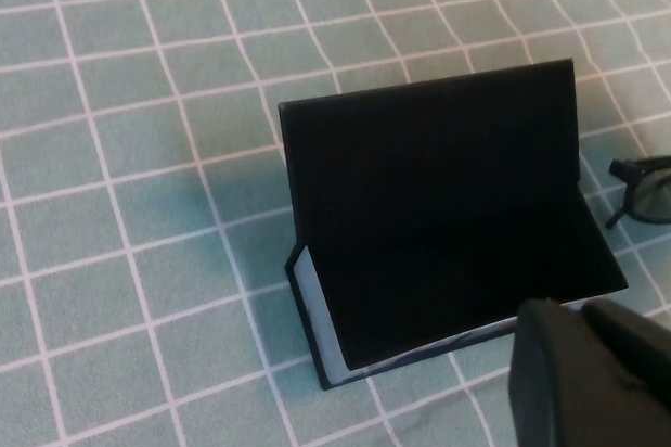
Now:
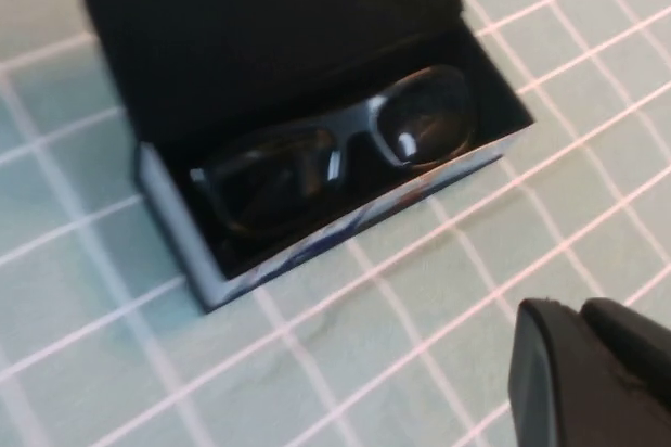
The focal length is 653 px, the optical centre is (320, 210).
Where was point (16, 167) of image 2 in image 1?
[204, 243]
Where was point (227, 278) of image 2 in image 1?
[349, 366]
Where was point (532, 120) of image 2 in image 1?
[625, 285]
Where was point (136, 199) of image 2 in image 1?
[286, 284]
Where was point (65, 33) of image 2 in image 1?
[254, 144]
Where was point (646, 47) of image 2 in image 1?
out of view
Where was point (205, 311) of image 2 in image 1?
[325, 388]
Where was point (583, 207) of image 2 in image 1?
hidden
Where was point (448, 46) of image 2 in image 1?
[561, 209]
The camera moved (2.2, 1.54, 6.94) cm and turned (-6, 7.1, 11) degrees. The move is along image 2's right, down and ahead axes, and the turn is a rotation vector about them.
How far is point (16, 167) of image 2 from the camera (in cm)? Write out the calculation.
In image 1: (204, 243)
Lens distortion: small
With the camera's turn undone = (204, 243) rotated by (6, -7.1, -11) degrees = (121, 205)
Shift in x = 121 - 16 = 105 px
Pixels from centre = 121 - 320 = -199 px
Depth = (focal length · move right - pixels from centre · move ahead) / shift = (653 · 2.2 - (-199) · 6.94) / 105 = (1436.6 - (-1381.06)) / 105 = 2817.66 / 105 = 26.8 cm
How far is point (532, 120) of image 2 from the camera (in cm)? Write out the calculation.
In image 1: (625, 285)
Lens distortion: small
With the camera's turn undone = (625, 285) rotated by (6, -7.1, -11) degrees = (533, 166)
Shift in y = 166 - 120 = 46 px
Pixels from centre = 166 - 210 = -44 px
Depth = (focal length · move down - pixels from centre · move ahead) / shift = (653 · 1.54 - (-44) · 6.94) / 46 = (1005.62 - (-305.36)) / 46 = 1310.98 / 46 = 28.5 cm
